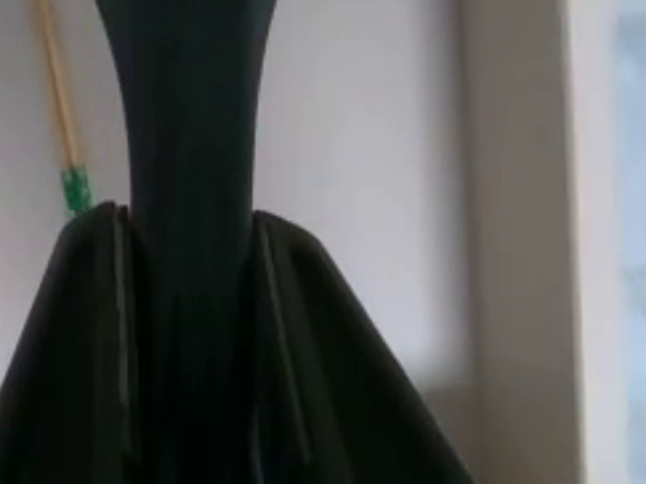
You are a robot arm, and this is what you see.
Query: How far away from the viewer does the point at (461, 386) sit?
(A) 311.1 cm (B) 173.4 cm (C) 53.9 cm (D) 96.6 cm
Result: (C) 53.9 cm
Query: what is distance of the point at (75, 17) to the camera
(A) 50.4 cm (B) 27.1 cm
Result: (A) 50.4 cm
Query: How far is the point at (461, 386) away from the point at (437, 9)?
(A) 21.8 cm (B) 39.4 cm
Result: (A) 21.8 cm
